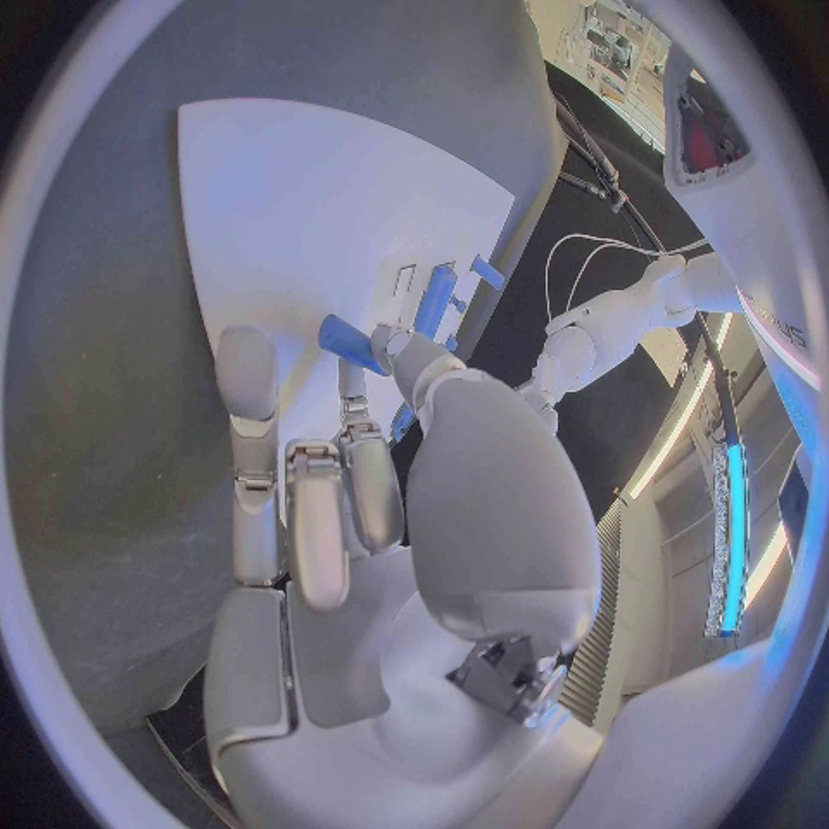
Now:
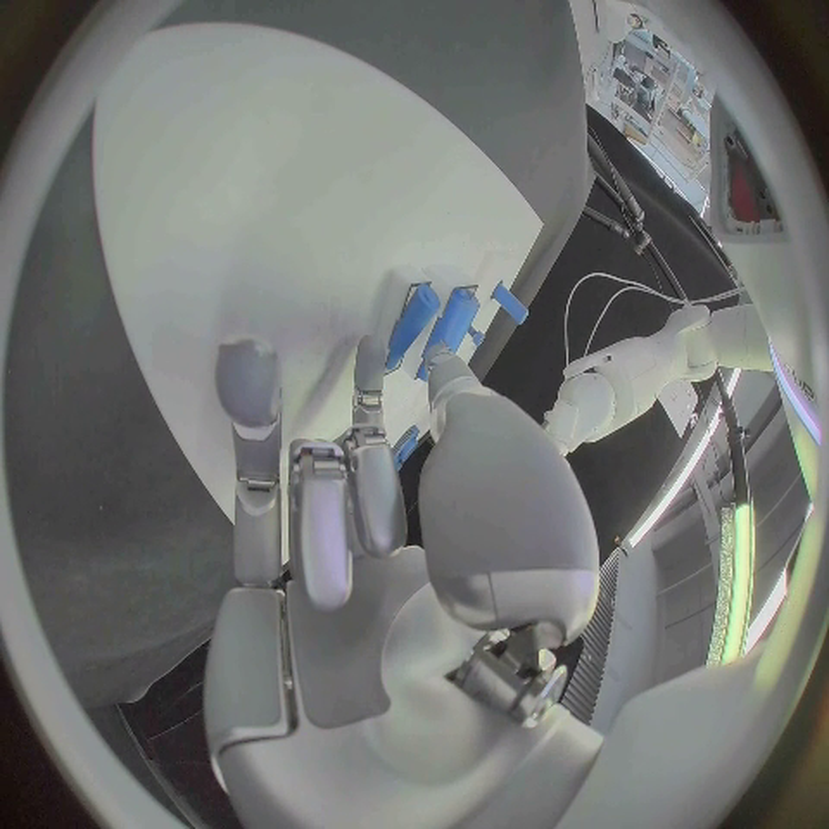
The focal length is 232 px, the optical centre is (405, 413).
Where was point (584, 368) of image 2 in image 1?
[565, 323]
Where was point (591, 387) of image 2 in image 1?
[571, 340]
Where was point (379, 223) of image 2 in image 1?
[373, 226]
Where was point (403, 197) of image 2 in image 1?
[390, 203]
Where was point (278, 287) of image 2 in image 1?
[306, 282]
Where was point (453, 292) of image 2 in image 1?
[434, 270]
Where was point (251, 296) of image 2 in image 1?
[287, 290]
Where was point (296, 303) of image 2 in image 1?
[317, 293]
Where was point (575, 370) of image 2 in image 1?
[557, 326]
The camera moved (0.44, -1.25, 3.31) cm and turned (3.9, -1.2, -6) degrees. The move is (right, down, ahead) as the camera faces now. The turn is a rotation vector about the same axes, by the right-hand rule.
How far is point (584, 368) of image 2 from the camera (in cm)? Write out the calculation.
Same point in image 1: (565, 323)
Lens distortion: too large to triangulate
Depth by eye ≈ 30.5 cm
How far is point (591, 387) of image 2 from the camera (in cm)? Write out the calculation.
Same point in image 1: (571, 340)
Lens distortion: too large to triangulate
Depth by eye ≈ 28.1 cm
